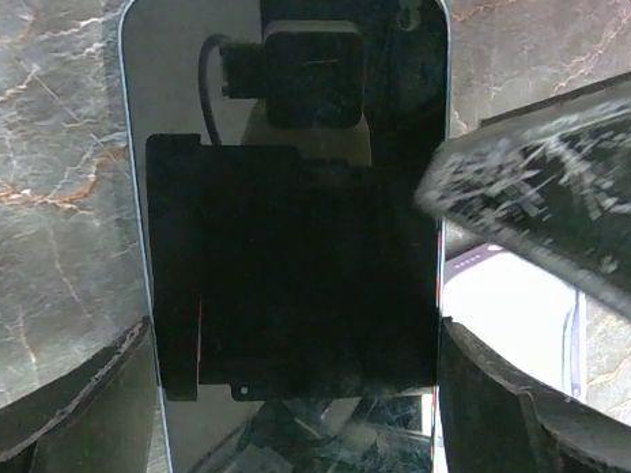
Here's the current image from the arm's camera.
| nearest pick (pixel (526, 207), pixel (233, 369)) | pixel (526, 207) |
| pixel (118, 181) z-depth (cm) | 13.8 |
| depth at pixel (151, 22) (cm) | 12.8 |
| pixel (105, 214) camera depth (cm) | 13.8 |
